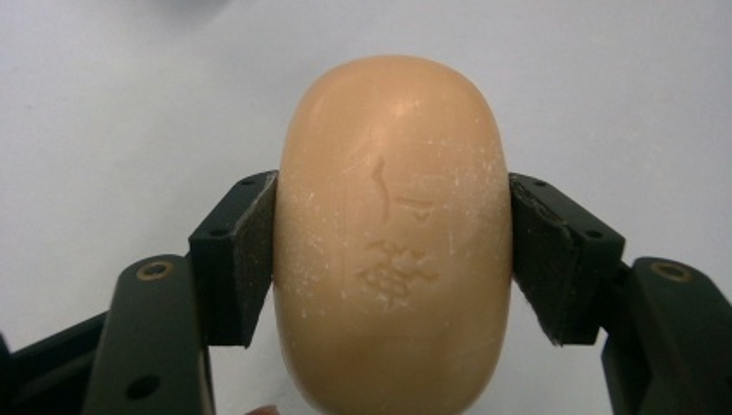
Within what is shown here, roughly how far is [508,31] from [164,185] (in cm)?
19.2

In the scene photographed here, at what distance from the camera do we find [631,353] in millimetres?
66

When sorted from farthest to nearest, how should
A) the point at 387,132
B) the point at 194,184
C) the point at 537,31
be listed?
the point at 537,31 > the point at 194,184 > the point at 387,132

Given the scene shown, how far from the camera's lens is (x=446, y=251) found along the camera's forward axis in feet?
0.26

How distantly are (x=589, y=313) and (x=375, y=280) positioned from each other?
0.144 feet

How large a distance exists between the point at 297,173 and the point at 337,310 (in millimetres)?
32

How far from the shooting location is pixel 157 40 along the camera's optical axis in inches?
7.54

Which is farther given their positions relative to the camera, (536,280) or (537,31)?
(537,31)

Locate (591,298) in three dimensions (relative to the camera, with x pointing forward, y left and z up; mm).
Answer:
(74, -45, -18)

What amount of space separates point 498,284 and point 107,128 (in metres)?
0.19

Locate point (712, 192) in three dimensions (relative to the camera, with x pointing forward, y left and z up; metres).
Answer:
(0.186, -0.173, 0.008)

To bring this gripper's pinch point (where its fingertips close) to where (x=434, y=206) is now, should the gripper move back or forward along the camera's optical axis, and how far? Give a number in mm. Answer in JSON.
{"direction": "back", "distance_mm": 28}

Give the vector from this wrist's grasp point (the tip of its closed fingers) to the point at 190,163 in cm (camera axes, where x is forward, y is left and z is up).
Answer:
(7.2, 8.9, 1.7)

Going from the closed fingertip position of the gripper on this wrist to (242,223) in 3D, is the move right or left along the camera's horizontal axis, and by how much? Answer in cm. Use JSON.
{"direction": "left", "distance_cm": 2.9}

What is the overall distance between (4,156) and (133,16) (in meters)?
0.09

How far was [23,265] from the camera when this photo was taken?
0.549 feet

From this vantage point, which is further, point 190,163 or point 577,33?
point 577,33

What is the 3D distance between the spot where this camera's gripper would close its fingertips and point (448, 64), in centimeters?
11.9

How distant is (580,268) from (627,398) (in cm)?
2.3

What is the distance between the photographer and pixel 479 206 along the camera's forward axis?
3.26 inches

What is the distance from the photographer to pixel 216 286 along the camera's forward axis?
0.239 feet

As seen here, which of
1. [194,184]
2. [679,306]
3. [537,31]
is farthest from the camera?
[537,31]

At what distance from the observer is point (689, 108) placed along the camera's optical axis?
0.20 meters

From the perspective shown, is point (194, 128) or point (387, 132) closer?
point (387, 132)

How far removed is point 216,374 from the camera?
0.16m

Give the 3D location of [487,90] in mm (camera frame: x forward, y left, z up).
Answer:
(193, -63, 60)

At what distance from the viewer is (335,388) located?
0.08 meters
